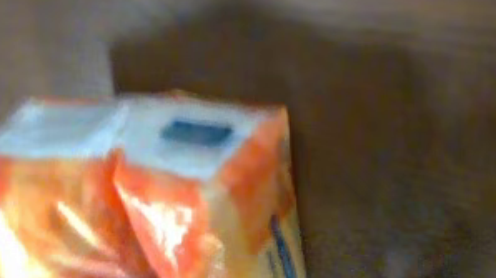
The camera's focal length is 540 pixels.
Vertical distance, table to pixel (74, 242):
3 centimeters
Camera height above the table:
7 centimeters
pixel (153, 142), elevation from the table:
2 centimeters
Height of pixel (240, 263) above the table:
2 centimeters
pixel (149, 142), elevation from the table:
2 centimeters
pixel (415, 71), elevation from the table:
0 centimeters
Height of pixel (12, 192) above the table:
3 centimeters
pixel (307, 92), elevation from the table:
0 centimeters
